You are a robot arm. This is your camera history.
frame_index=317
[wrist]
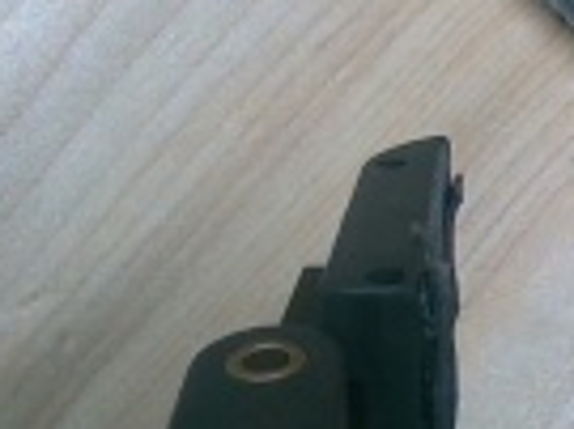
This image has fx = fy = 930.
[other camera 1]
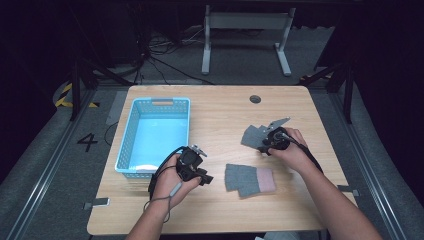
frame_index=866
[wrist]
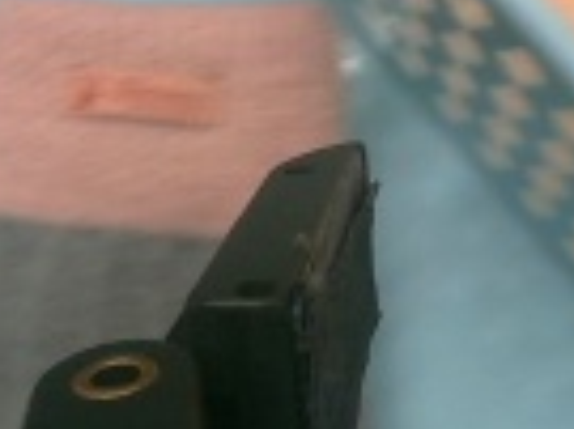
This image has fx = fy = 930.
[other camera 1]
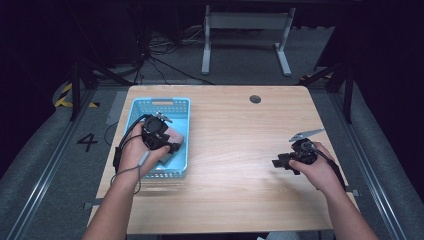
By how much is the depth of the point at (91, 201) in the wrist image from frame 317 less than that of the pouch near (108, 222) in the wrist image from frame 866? 8.3 centimetres.
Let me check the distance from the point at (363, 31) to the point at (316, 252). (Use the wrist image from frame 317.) 4.2 centimetres.
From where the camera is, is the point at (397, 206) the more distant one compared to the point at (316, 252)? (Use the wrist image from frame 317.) Nope.
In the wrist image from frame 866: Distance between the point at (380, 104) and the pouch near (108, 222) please 7.4 centimetres.
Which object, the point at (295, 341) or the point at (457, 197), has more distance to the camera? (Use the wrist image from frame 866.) The point at (457, 197).
